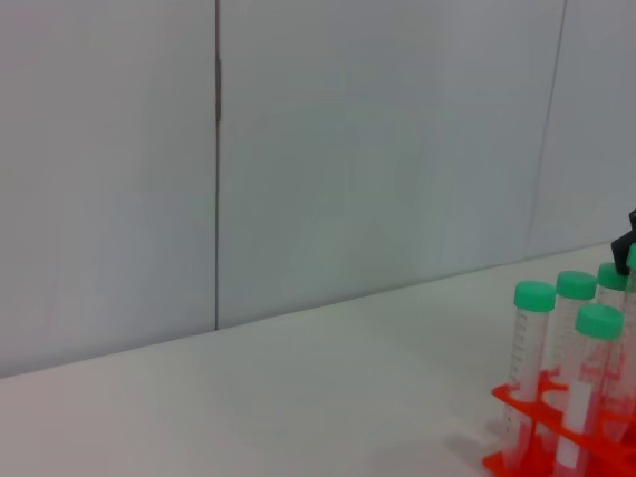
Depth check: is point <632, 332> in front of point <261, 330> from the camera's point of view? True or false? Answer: true
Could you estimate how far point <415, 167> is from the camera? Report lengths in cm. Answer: around 64.3 cm
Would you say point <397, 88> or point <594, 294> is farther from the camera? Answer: point <397, 88>
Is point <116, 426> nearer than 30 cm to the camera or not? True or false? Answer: false
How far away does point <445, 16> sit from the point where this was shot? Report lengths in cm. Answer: around 60.8 cm
